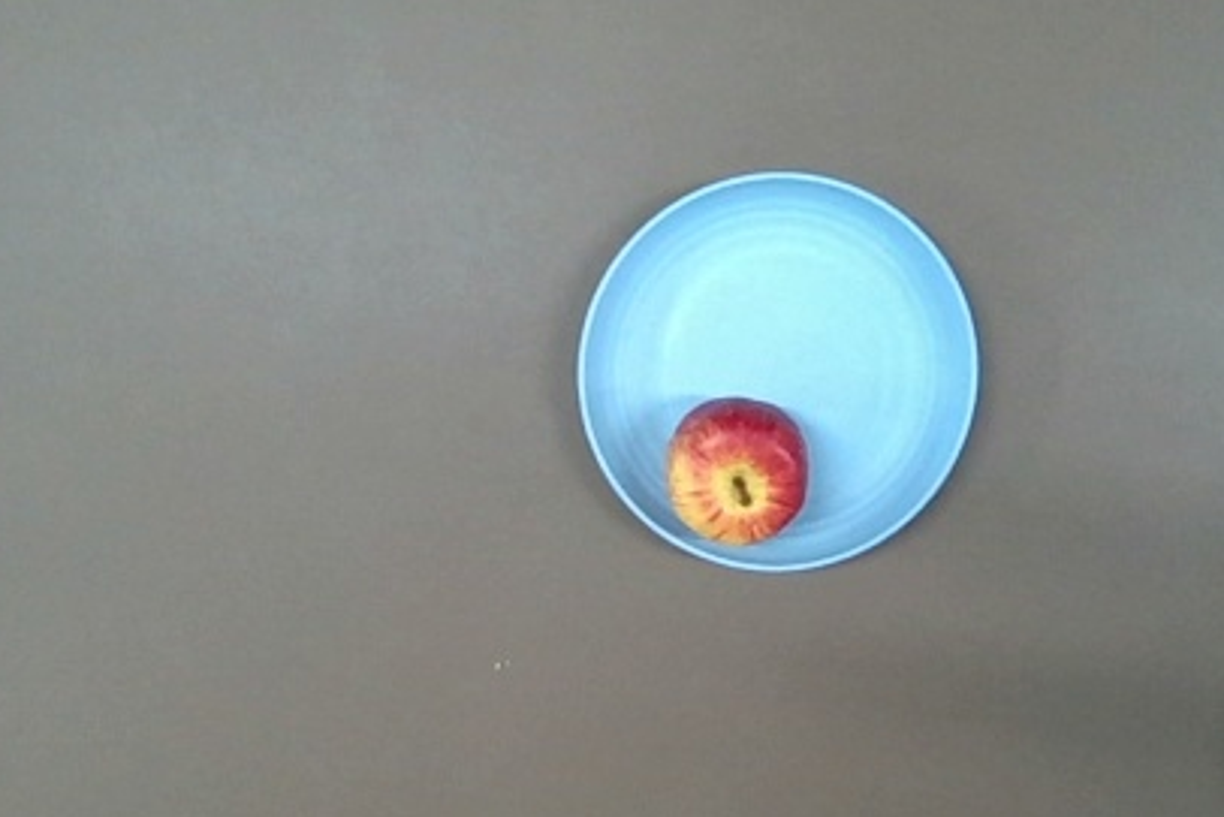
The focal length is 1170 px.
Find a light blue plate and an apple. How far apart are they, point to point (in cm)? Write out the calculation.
Light blue plate: at (785, 287), depth: about 59.7 cm
Apple: at (737, 453), depth: about 55.2 cm
Offset across the image: about 9.1 cm
Depth offset = 59.7 - 55.2 = 4.5 cm
Total distance = sqrt(offset across the image^2 + depth offset^2) = sqrt(9.1^2 + 4.5^2) = 10.2 cm
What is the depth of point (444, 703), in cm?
64.9
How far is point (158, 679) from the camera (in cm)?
65.8
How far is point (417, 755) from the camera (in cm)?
65.4
